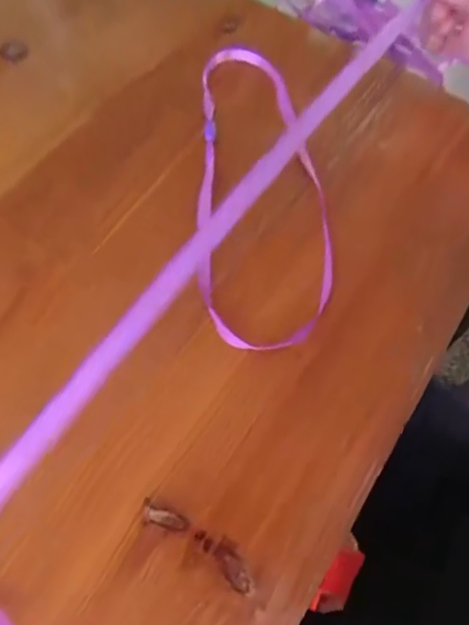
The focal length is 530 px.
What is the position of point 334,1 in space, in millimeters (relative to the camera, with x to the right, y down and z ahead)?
(98, -300, 534)

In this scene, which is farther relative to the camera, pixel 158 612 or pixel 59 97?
pixel 59 97

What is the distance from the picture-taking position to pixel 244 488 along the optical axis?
290 mm

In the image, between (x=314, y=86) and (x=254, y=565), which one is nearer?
(x=254, y=565)

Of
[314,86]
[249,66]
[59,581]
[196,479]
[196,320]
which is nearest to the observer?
[59,581]

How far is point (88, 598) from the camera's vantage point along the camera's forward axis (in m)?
0.256

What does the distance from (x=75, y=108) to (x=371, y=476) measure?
44.8 cm

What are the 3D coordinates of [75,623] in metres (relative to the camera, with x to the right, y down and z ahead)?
(-0.078, 0.153, 0.251)

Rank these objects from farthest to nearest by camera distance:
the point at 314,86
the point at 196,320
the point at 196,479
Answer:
the point at 314,86 > the point at 196,320 > the point at 196,479

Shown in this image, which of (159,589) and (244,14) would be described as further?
(244,14)

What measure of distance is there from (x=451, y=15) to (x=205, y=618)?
0.390 metres

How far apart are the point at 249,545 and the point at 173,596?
0.151 feet

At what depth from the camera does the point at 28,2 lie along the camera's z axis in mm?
507

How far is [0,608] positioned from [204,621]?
0.320 feet

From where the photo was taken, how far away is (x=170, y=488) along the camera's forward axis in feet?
0.925

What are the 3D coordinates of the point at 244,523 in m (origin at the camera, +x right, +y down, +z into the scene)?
(0.006, 0.116, 0.279)

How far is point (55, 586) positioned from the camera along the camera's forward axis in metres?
0.255

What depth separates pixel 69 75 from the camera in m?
0.526

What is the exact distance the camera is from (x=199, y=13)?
0.487 metres

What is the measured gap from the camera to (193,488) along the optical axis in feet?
0.935

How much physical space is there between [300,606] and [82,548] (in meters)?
0.116

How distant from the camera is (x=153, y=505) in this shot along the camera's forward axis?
27.6 centimetres

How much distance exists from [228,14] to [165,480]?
402mm
